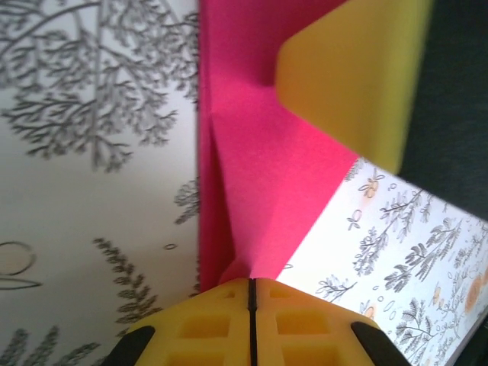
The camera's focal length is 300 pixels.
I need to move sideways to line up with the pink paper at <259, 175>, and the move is 0.2 cm to the right.
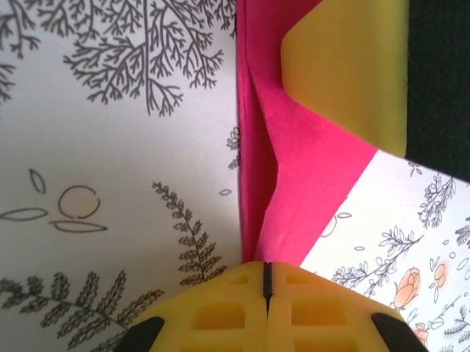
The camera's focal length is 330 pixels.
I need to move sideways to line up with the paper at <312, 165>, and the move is 1.4 cm to the right.
